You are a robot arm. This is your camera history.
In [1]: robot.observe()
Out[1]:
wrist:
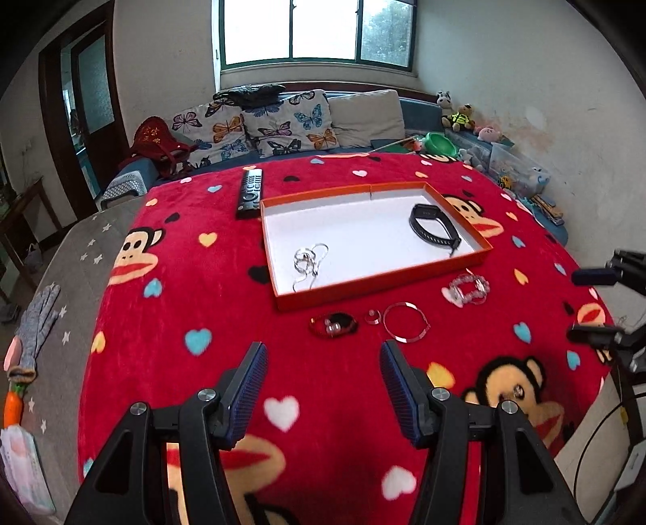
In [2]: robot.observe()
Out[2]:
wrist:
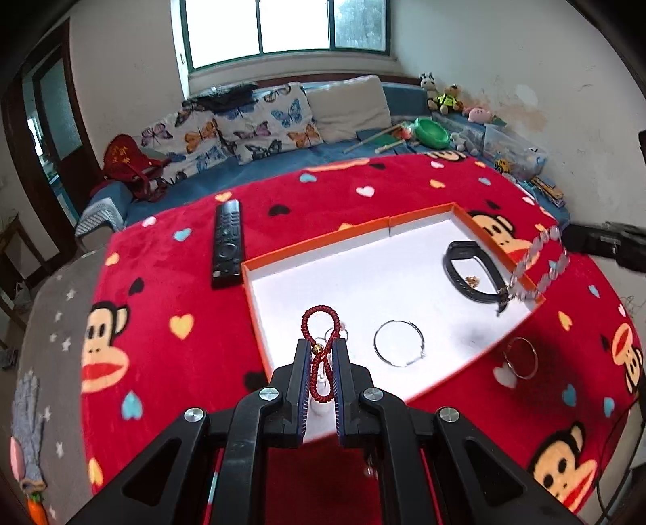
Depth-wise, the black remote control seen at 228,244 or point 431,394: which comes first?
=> That would be point 431,394.
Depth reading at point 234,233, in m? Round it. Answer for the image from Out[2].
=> I'd estimate 0.31 m.
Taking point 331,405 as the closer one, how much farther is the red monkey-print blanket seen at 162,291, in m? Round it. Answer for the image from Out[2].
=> It's 0.08 m farther away.
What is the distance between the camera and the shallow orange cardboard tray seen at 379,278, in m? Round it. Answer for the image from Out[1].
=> Somewhere near 0.26 m.
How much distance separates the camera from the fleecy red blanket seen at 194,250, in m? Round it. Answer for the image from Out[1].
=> The fleecy red blanket seen at 194,250 sits about 0.32 m away.
